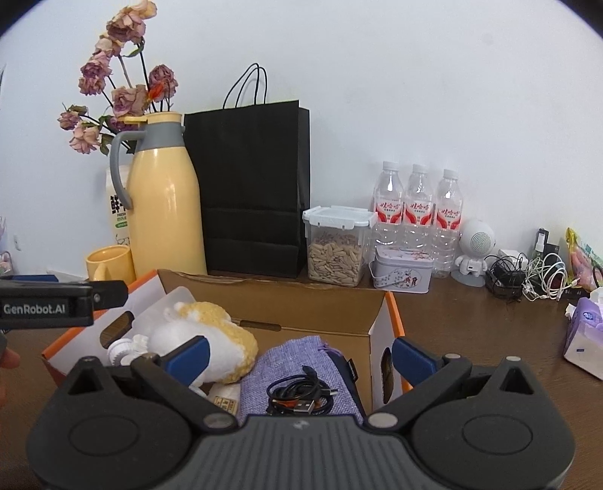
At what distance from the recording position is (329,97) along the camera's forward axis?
501 mm

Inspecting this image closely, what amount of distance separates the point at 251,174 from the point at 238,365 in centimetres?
36.2

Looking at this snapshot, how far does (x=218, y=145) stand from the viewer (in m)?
0.48

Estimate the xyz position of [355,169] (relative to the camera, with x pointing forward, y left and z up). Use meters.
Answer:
(0.551, -0.111, 0.214)

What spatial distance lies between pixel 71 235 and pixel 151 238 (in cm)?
74.5

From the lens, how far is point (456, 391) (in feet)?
0.23

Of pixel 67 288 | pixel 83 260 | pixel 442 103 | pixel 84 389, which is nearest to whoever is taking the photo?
pixel 84 389

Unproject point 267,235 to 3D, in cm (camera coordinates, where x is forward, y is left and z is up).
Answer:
(51.9, 6.6, 6.7)

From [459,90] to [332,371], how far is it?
1.959ft

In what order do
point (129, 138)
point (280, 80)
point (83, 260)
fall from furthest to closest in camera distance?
1. point (83, 260)
2. point (280, 80)
3. point (129, 138)

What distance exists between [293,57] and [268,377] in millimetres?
608

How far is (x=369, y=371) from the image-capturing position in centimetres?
29.5

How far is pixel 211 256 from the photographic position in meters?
0.56

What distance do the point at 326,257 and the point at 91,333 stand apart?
15.15 inches

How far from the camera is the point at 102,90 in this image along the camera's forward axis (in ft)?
1.34

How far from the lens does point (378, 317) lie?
1.105 feet

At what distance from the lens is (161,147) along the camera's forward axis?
37.9cm

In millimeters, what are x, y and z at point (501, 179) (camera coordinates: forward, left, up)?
(482, -443, 206)

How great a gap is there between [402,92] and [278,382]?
0.57 m

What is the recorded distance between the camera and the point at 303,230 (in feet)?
1.72

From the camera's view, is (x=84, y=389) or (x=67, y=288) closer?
(x=84, y=389)

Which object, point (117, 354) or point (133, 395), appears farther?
point (117, 354)

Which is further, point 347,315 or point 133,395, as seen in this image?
point 347,315
